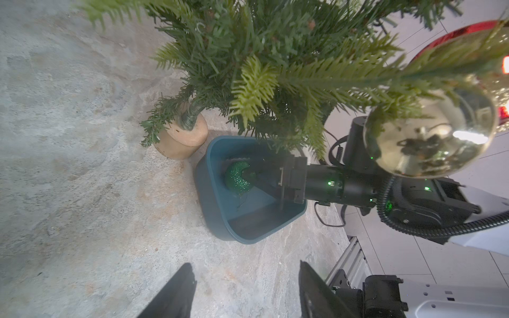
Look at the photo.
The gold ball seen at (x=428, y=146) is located 112 millimetres from the end effector's fingertips.
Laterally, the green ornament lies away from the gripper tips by 20 millimetres left.
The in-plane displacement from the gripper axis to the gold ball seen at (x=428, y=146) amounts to 95 millimetres right and 54 millimetres up.
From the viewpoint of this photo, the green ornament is 316 millimetres away.
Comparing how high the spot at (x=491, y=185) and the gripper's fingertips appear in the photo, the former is higher.
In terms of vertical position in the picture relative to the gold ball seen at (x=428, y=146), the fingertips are further down.
